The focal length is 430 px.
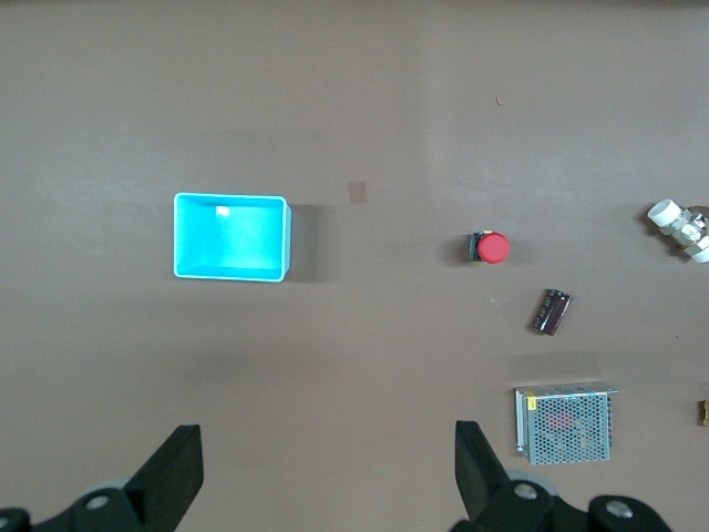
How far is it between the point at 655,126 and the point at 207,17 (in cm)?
63.4

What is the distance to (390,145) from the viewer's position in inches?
23.49

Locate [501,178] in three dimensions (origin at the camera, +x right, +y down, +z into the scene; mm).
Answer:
(200, -128, 596)

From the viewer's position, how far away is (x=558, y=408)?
587 millimetres

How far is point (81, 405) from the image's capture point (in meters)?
0.64

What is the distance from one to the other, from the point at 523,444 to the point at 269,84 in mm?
621

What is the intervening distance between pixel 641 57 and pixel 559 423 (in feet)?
1.68

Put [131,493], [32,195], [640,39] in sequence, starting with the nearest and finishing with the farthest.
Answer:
[131,493]
[640,39]
[32,195]

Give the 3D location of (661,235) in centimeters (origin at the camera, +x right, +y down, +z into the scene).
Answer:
(42.6, -4.9, 59.7)

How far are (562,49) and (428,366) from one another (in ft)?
1.56

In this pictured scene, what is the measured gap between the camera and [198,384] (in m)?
0.63

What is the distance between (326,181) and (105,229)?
328 mm

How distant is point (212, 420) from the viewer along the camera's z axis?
2.092 ft

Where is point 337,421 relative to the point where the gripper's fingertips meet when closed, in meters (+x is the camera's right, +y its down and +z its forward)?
(-0.020, 0.161, 0.469)

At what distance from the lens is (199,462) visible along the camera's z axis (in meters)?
0.15

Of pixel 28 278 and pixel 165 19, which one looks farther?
pixel 28 278

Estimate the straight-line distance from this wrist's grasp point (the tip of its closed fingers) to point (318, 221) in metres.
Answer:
0.47

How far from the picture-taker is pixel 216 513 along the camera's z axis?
0.65 metres

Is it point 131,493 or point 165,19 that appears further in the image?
point 165,19

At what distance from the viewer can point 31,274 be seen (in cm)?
62.6

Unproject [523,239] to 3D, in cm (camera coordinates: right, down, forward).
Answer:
(23.3, -4.3, 60.3)

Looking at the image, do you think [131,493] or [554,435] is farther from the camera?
[554,435]

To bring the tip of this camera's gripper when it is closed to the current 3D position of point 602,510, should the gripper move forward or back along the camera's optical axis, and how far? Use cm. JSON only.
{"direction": "back", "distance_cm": 6.8}

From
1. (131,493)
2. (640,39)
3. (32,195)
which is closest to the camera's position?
(131,493)

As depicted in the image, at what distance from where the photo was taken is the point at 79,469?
2.134ft

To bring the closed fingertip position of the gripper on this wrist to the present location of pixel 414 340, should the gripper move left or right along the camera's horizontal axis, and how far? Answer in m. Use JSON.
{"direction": "right", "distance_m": 0.092}

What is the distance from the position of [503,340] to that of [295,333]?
11.82 inches
